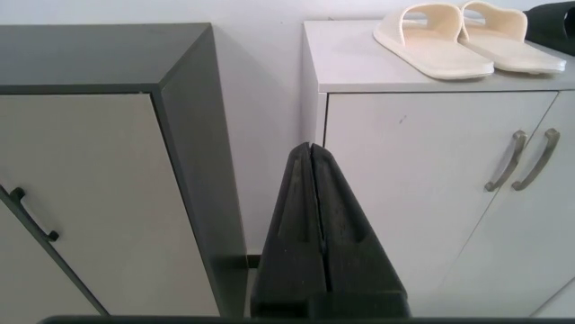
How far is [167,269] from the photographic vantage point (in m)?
0.502

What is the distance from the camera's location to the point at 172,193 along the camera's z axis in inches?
15.58

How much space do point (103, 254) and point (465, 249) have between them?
23.15 inches

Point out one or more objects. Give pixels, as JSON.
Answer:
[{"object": "cream slippers", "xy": [467, 37]}]

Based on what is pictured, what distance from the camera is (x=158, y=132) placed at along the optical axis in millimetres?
338

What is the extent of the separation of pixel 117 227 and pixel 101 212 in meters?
0.033

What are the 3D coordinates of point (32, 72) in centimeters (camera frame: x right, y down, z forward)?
(-28.5, -10.5, 32.8)

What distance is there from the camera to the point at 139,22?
0.497 metres

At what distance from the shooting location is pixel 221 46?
52.6 centimetres

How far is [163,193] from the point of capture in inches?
15.54

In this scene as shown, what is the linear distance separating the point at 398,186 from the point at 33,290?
2.162ft

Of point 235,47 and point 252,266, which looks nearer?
point 235,47

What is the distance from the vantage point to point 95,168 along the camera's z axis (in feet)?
1.202

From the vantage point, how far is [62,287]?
1.746ft

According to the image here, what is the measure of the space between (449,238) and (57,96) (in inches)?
21.56

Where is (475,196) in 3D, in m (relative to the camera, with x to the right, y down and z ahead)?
(0.259, 0.042, 0.401)

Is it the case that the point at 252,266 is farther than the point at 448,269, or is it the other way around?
the point at 252,266

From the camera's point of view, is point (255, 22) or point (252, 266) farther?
point (252, 266)
